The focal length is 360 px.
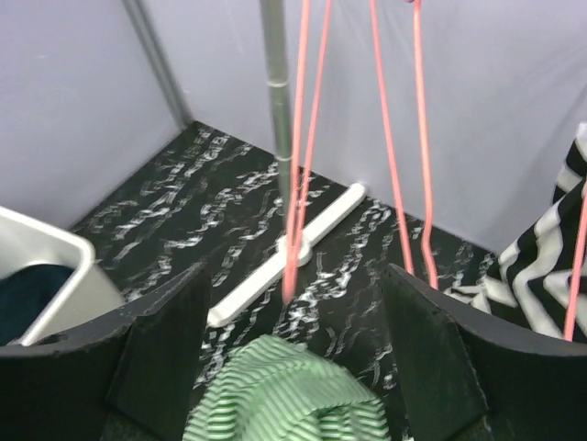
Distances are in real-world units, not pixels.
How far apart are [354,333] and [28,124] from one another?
25.27 inches

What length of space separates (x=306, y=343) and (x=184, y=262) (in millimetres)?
266

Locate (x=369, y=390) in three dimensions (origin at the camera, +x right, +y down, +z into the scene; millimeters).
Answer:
(103, 236, 509)

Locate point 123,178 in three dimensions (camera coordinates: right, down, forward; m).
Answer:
(-0.382, -0.100, 0.786)

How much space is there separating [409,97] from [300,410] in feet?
1.422

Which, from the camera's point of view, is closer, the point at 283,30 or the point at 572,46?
the point at 283,30

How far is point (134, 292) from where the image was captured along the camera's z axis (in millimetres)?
627

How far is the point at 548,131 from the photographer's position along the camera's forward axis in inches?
16.55

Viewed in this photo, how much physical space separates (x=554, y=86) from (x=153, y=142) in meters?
0.757

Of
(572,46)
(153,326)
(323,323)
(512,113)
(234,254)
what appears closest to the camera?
(153,326)

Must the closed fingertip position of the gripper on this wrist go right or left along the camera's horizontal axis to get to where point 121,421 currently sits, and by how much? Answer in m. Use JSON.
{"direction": "left", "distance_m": 0.035}

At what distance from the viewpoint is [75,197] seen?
2.400ft

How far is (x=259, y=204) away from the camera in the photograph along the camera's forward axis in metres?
0.715

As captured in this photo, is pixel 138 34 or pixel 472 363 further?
pixel 138 34

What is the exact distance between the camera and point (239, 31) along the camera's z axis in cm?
58.1

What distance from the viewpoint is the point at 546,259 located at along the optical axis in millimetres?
295

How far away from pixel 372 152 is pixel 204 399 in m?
0.465

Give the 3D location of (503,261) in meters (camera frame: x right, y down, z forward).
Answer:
(0.195, 0.035, 0.338)

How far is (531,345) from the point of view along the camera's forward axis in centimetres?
6.4

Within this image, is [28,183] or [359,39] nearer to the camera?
[359,39]

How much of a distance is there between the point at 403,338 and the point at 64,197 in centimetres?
78.4

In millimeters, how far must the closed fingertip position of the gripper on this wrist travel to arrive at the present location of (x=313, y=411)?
355

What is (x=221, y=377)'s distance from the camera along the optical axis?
0.502 metres

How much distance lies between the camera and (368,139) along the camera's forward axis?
1.956 ft

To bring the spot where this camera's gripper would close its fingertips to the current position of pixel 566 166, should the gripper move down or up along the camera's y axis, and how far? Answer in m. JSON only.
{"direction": "up", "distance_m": 0.074}

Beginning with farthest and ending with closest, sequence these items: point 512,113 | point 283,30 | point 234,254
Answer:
1. point 234,254
2. point 512,113
3. point 283,30

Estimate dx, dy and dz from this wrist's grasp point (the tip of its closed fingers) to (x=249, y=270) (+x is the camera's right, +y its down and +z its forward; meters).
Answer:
(-0.083, 0.062, 0.484)
